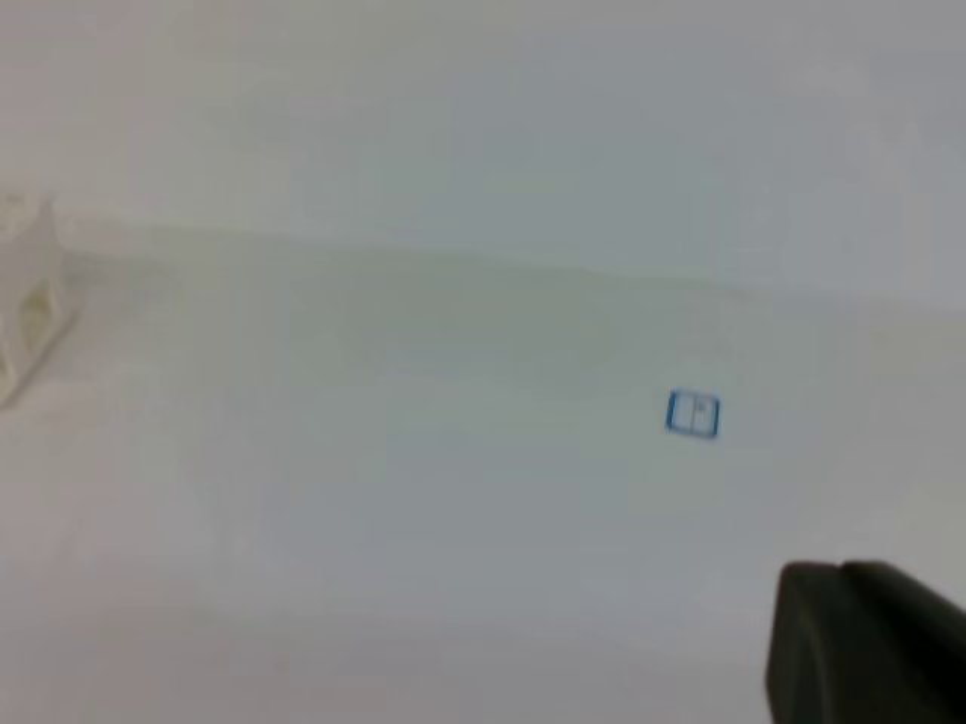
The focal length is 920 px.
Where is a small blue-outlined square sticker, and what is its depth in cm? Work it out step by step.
Location: (692, 411)
Edges: (667, 409), (718, 418)
Size in the image = sqrt((718 - 667)^2 + (418 - 409)^2) = 52 px
True size ≈ 2.7 cm
Distance from the camera = focal length * true size / size in the image = 920 * 2.7 / 52 = 47.8 cm
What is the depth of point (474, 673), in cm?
33.8
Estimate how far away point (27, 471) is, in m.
0.399
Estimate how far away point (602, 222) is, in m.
0.604
